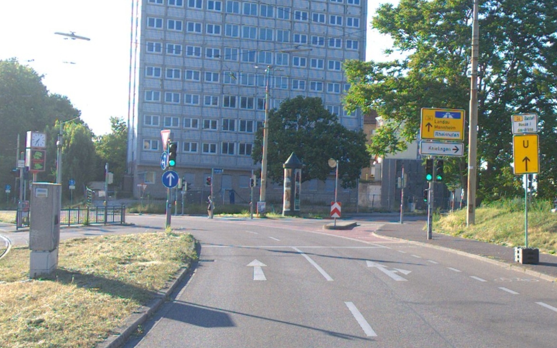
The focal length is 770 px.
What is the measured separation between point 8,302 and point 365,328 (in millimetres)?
4858

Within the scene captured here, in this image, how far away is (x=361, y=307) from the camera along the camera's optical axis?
11135mm

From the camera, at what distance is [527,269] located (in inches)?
652

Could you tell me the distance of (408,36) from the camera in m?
53.5

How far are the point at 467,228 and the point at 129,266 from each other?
20.0 metres

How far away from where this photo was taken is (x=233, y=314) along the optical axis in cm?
1031

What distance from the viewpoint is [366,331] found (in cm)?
904

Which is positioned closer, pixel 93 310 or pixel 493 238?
pixel 93 310

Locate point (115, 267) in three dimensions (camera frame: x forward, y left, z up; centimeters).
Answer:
(1474, 305, -169)

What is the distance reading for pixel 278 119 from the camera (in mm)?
80213

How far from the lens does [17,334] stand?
26.0 ft

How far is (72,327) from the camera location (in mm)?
8366

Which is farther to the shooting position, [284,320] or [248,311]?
[248,311]

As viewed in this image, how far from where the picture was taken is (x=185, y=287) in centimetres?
1360

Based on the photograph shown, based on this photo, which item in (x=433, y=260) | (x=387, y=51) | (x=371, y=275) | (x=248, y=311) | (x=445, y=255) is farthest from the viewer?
(x=387, y=51)

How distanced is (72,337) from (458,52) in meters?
45.0

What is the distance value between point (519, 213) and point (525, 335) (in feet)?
74.5

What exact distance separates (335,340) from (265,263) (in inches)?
395

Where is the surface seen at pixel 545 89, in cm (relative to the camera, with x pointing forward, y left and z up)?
(4784, -1684, 514)

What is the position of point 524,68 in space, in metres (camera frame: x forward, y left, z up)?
(48.51, -15.71, 6.44)

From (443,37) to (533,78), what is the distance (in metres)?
10.8

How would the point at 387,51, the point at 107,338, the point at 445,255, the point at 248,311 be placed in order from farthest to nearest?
1. the point at 387,51
2. the point at 445,255
3. the point at 248,311
4. the point at 107,338

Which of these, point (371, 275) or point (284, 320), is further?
point (371, 275)
